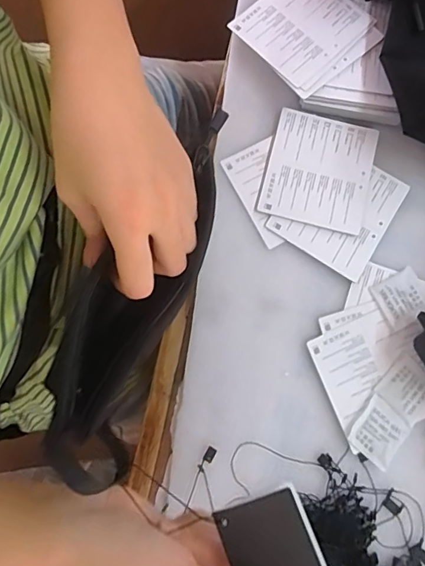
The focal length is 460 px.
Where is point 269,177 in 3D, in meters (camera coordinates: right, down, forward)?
(0.051, -0.096, 0.389)

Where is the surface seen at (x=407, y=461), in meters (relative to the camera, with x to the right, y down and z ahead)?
(0.153, 0.132, 0.375)

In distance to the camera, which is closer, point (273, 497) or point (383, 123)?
point (273, 497)

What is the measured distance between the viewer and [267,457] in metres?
0.384

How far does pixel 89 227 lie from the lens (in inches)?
11.11

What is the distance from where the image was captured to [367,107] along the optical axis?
0.369 meters

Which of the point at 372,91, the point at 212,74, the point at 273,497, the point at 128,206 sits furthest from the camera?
the point at 212,74

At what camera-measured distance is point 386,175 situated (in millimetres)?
382

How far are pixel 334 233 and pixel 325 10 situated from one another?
0.206 metres

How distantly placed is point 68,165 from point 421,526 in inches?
14.17

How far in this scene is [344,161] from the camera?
0.386 meters

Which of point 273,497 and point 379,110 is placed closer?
point 273,497

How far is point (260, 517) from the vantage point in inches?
10.92

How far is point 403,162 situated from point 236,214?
158mm

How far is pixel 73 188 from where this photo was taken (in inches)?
9.97

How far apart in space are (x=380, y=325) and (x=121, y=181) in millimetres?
249

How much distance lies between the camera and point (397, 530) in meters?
0.373

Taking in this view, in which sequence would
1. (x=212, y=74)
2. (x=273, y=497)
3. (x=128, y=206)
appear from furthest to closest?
(x=212, y=74) > (x=273, y=497) > (x=128, y=206)

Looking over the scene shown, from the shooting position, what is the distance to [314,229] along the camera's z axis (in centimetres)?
38.1

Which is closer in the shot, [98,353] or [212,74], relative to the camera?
[98,353]

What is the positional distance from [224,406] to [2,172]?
239mm

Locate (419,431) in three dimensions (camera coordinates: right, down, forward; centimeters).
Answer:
(16.4, 11.0, 37.4)

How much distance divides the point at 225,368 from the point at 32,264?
0.171 meters
